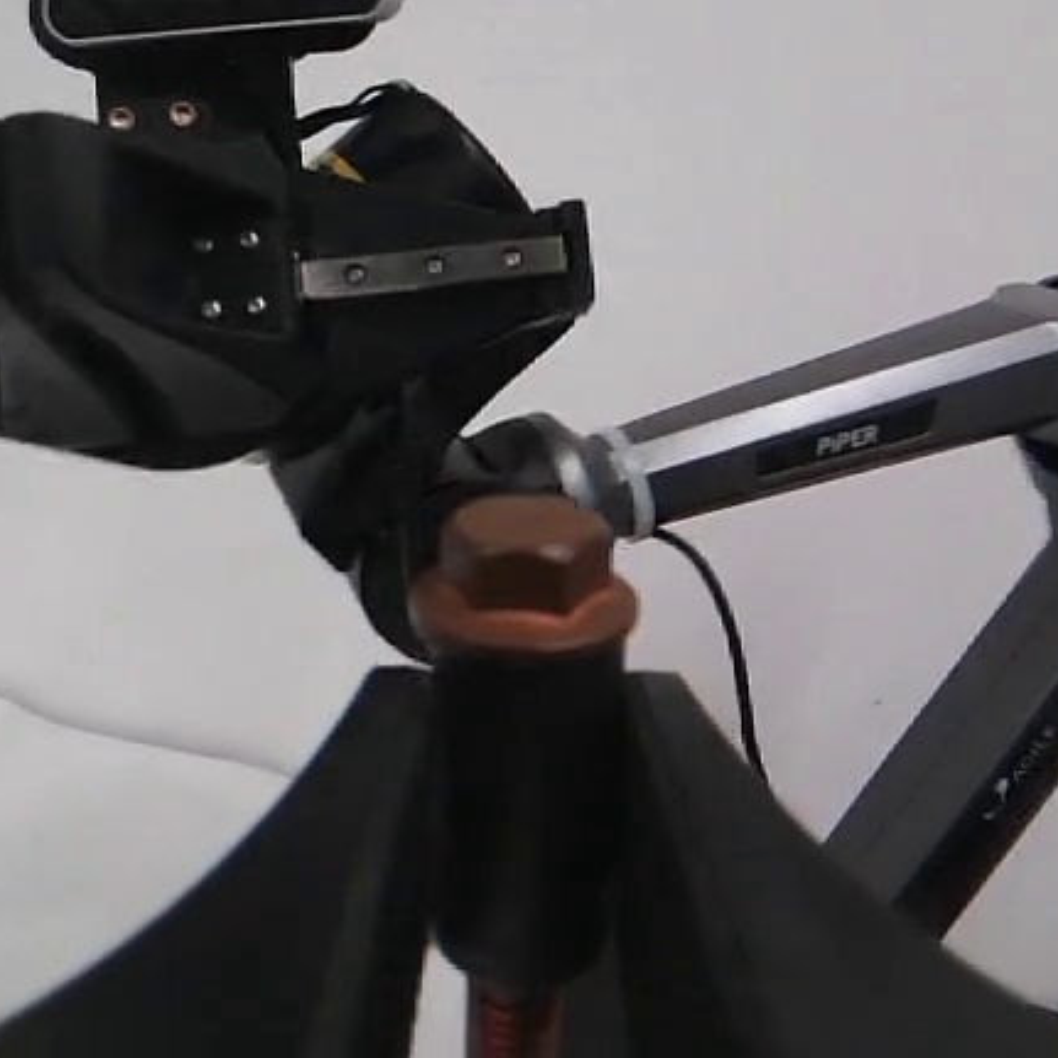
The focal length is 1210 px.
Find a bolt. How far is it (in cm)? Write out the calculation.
Location: (521, 553)
Endpoints: (440, 548), (609, 559)
Apparent size = √((609 − 440)² + (559 − 548)²) = 169 px
True size ≈ 1.5 cm
Distance = focal length × true size / apparent size = 1210 × 1.5 / 169 = 10.7 cm
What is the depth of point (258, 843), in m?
0.083
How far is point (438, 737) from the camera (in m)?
0.106
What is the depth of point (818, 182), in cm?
60.3
